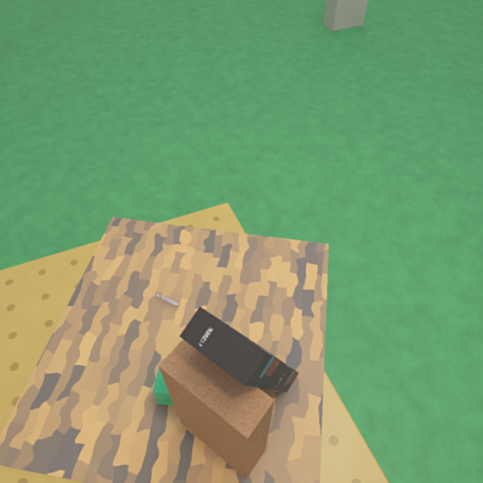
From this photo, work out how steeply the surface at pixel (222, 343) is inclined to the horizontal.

22°

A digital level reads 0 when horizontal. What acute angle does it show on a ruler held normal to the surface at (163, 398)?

0°

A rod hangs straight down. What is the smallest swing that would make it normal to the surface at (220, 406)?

0°

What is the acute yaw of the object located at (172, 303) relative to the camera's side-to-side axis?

29°

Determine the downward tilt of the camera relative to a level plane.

50°

